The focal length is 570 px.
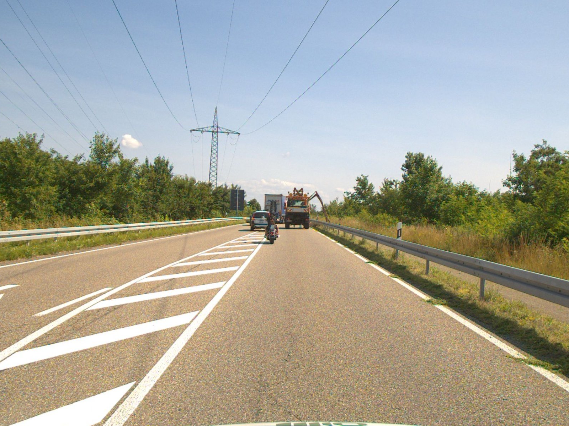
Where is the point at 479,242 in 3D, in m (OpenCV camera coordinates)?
(7.04, 1.03, 20.63)

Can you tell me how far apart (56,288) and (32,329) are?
12.5 feet

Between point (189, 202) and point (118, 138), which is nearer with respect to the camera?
point (118, 138)

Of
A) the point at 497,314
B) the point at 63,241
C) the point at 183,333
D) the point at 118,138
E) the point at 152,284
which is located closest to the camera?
the point at 183,333

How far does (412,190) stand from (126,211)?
25.1m

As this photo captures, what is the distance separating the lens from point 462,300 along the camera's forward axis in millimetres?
9850

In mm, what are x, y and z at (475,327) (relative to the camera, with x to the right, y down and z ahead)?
(2614, 1492, 7848)

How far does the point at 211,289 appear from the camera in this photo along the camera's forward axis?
11212 millimetres

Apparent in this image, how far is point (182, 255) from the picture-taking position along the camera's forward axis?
19.5 metres

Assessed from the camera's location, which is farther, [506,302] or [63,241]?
[63,241]

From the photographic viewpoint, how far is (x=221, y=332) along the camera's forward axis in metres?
7.22

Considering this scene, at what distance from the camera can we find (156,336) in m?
7.13

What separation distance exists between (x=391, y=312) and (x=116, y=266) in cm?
904

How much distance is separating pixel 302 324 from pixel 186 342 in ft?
5.77

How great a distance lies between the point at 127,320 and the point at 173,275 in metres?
5.53

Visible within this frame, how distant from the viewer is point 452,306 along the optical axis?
9.49m

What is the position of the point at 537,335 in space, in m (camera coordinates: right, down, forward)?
(3.11, 1.44, 7.04)

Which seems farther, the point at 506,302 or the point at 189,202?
the point at 189,202

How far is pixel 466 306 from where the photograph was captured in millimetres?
9378

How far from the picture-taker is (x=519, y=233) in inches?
741

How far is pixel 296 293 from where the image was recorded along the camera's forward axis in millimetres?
11031

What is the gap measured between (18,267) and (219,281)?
5.61 metres

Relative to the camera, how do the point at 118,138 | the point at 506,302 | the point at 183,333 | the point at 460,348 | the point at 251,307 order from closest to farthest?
the point at 460,348
the point at 183,333
the point at 251,307
the point at 506,302
the point at 118,138
